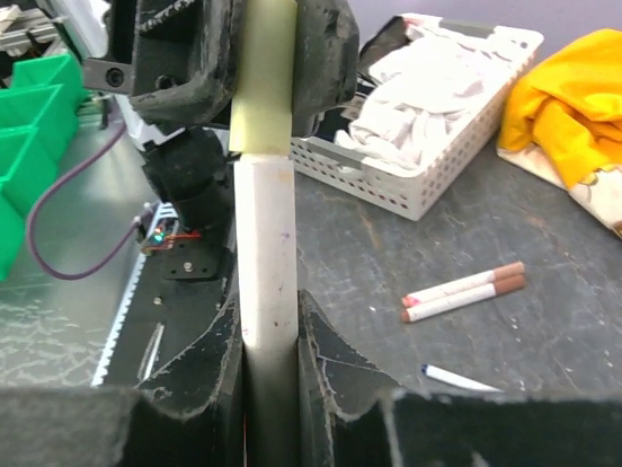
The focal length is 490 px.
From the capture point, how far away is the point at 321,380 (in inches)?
3.19

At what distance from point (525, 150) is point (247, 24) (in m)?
0.565

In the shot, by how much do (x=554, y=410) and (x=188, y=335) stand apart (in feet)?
1.680

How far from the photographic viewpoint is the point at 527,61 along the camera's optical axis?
598mm

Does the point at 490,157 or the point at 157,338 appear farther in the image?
the point at 490,157

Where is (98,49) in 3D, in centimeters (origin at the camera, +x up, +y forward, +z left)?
(16.5, 42.8, 19.1)

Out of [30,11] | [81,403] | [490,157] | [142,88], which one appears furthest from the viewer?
[30,11]

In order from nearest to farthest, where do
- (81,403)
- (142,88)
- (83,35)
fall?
(81,403) → (142,88) → (83,35)

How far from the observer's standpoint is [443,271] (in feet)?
1.681

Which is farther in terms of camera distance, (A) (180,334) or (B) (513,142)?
(B) (513,142)

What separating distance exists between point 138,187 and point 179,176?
220mm

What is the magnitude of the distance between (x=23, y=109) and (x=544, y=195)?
814mm

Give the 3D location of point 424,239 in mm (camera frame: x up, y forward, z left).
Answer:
(-7, 545, -123)

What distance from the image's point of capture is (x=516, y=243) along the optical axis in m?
0.520

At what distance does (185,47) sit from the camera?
13.8 cm

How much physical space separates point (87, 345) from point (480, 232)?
1.484 ft

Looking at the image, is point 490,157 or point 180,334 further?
point 490,157

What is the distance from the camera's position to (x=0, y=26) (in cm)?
119.1

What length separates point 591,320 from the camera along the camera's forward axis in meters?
0.449

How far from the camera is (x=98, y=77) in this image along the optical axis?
14.6cm

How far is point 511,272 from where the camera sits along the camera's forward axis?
0.485m

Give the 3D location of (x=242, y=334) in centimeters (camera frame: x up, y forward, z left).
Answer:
(-2.2, 10.6, 1.5)

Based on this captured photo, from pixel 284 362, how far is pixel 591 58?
602 mm
